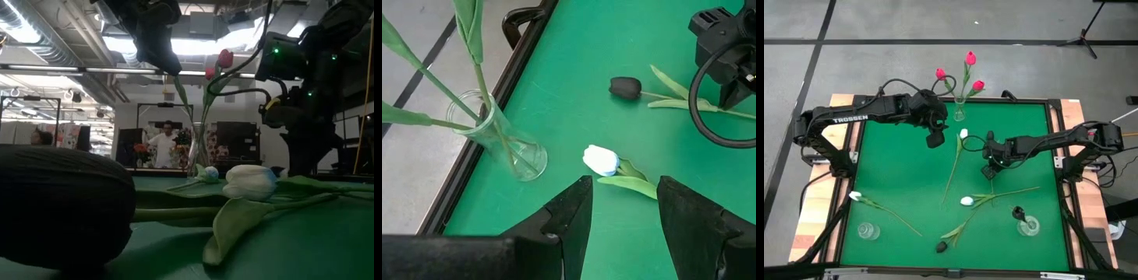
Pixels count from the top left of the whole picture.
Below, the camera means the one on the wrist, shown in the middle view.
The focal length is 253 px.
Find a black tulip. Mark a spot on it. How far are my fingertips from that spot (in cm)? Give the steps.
Where the fingertips would meet: pixel (627, 186), depth ≈ 11.0 cm
Black tulip: pixel (625, 88), depth ≈ 37.5 cm
Ahead = object depth - fingertip depth = 37.5 - 11.0 = 26.5 cm
Right of the fingertips ≈ 2.2 cm
Down from the fingertips ≈ -10.0 cm
Distance = √(ahead² + right² + down²) = √(26.5² + 2.2² + (-10.0)²) = 28.4 cm
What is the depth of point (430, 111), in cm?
163.1
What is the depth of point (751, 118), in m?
0.360
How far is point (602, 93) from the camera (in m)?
0.405
